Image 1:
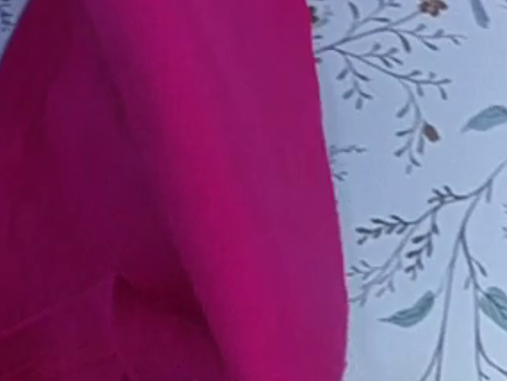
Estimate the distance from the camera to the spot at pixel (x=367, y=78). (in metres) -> 0.307
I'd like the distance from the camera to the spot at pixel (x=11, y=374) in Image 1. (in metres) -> 0.259
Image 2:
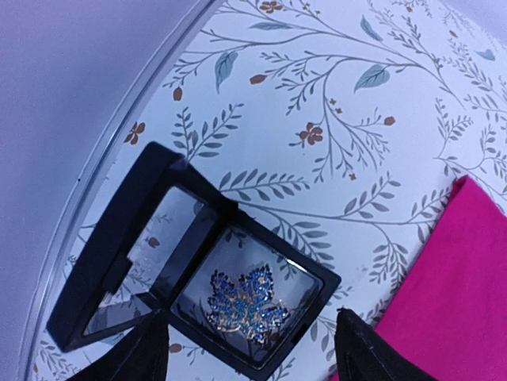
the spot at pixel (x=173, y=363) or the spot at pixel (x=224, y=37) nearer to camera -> spot at pixel (x=173, y=363)
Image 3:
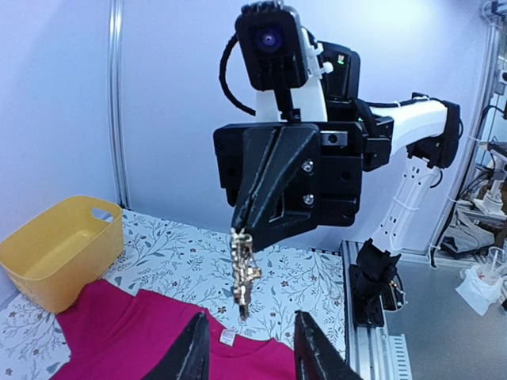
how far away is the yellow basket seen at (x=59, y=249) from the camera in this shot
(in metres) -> 0.578
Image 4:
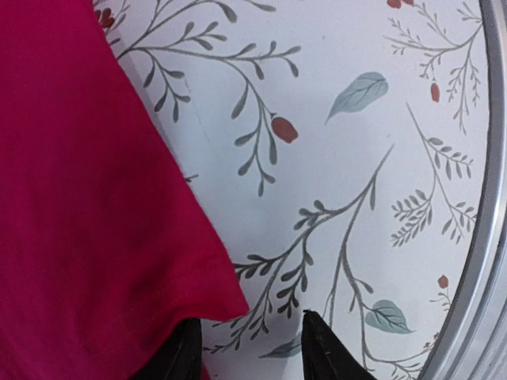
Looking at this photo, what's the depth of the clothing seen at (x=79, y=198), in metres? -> 0.090
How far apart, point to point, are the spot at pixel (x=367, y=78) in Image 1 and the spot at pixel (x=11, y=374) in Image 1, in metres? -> 0.228
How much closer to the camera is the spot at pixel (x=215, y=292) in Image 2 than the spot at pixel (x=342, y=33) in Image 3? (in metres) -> 0.410
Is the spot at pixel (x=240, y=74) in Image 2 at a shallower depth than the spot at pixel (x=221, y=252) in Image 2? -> No.
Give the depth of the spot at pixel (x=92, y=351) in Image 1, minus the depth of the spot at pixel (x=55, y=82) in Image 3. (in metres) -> -0.245
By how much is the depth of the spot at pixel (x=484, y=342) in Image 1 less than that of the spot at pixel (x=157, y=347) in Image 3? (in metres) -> 0.129
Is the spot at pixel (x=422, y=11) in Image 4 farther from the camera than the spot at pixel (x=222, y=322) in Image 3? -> No.
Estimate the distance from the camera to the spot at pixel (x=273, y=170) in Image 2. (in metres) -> 0.144
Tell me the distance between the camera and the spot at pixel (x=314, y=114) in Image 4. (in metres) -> 0.094
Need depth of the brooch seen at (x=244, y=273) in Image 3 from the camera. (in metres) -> 0.108
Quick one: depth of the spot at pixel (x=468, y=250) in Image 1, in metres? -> 0.284
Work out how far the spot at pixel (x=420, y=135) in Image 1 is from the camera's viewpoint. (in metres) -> 0.299
